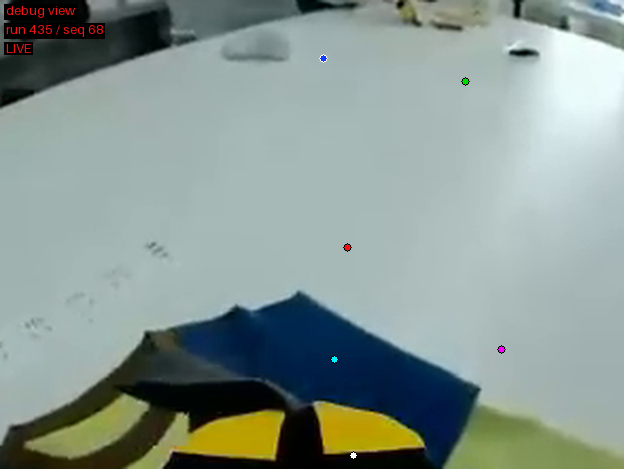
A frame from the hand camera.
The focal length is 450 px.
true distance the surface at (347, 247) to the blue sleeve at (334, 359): 12.6 centimeters
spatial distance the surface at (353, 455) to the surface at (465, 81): 82.0 centimeters
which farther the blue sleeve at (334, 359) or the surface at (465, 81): the surface at (465, 81)
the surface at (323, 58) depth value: 85.8 centimeters
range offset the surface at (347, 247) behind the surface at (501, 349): 9.0 centimeters
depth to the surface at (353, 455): 8.0 centimeters
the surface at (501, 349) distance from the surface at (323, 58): 71.6 centimeters
